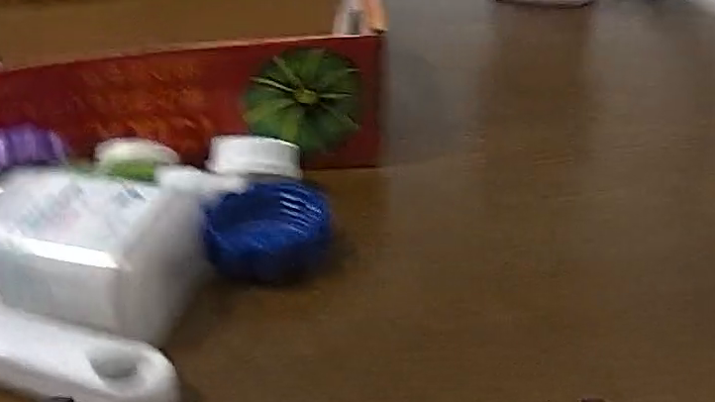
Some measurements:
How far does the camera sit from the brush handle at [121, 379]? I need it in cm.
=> 22.4cm, roughly.
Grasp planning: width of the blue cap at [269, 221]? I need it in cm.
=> About 5.1cm, judging by the image.
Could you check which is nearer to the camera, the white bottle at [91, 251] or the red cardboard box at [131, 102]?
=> Going with the white bottle.
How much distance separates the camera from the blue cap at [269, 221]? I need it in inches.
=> That's 11.5in.
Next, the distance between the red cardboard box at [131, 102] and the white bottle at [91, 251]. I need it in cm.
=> Approximately 12.5cm.
